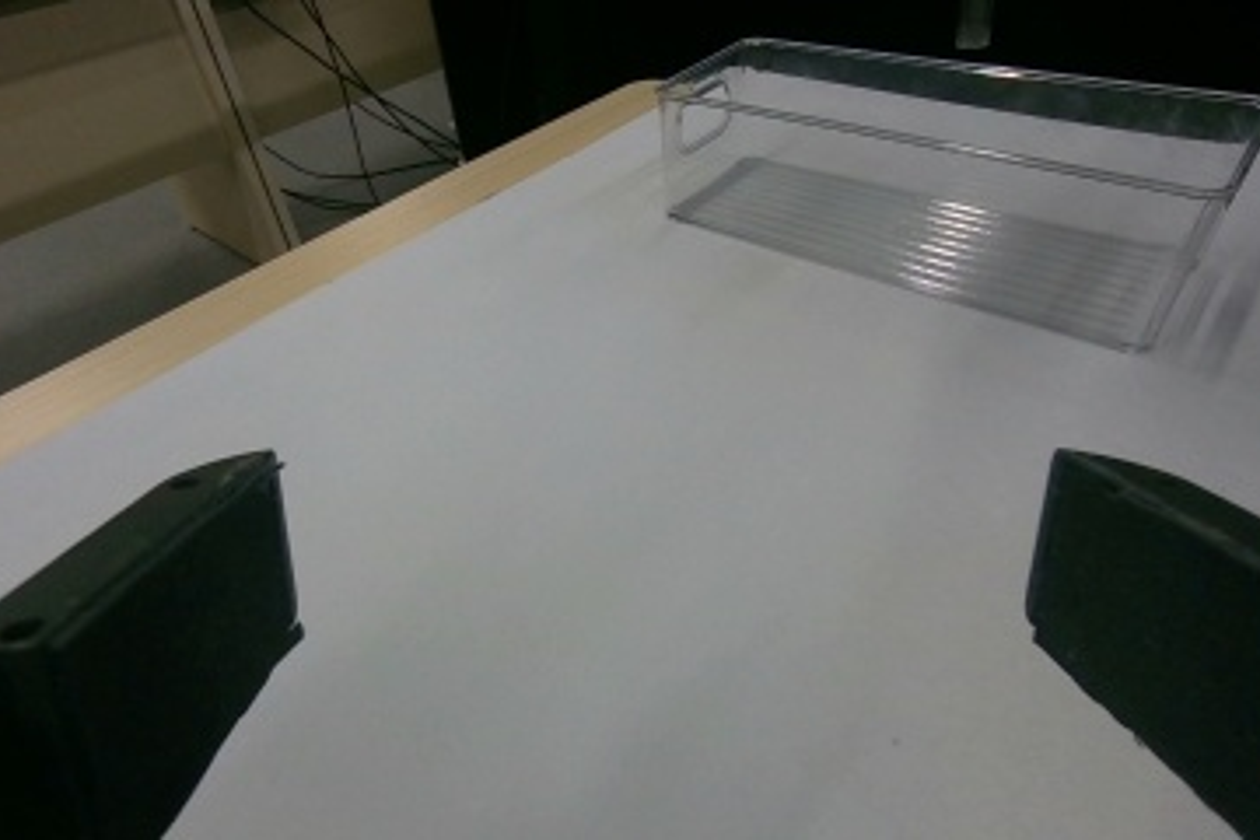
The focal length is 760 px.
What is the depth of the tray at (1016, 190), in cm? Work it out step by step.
Actual size ≈ 25.7 cm
Edge pixels: (661, 160), (1214, 225)
Apparent size = √((1214 − 661)² + (225 − 160)²) = 557 px
Depth = focal length × actual size ÷ apparent size = 760 × 25.7 ÷ 557 = 35.1 cm
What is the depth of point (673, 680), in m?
0.232
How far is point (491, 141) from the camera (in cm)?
164.0
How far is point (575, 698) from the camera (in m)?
0.230
